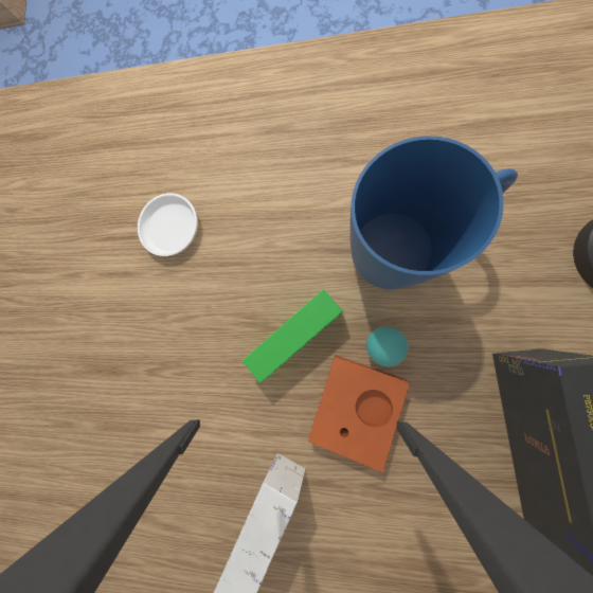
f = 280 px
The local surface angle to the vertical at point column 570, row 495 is 0 deg.
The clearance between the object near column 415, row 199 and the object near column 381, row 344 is 3.9 cm.
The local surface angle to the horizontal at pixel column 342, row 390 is 0 deg.
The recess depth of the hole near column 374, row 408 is 1.1 cm.
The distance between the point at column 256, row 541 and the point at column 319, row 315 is 20.9 cm.
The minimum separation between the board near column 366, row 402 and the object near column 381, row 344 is 0.7 cm.
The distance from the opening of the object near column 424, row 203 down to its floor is 11.8 cm.
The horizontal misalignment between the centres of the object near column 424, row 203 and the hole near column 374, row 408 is 16.6 cm.
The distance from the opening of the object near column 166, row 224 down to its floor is 1.0 cm.
